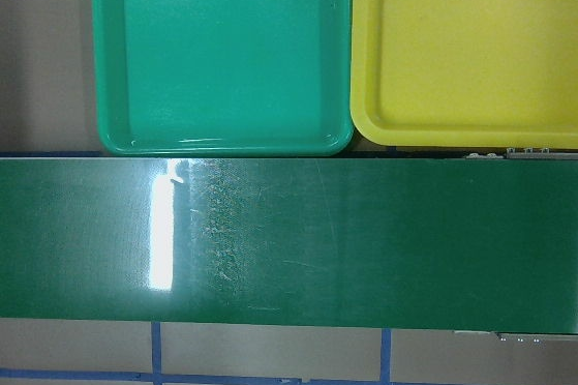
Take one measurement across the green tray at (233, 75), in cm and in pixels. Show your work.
Real size ≈ 24.7 cm
Opposite edges: (96, 74), (348, 74)
Size in pixels = 348 - 96 = 252 px
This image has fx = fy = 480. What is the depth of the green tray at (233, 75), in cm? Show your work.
Depth = focal length × real size / size in pixels = 480 × 24.7 / 252 = 47.0 cm
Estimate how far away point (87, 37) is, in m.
0.493
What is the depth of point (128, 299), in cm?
44.5
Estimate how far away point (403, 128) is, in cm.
46.1
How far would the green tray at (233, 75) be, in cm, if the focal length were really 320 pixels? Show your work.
Depth = focal length × real size / size in pixels = 320 × 24.7 / 252 = 31.4 cm
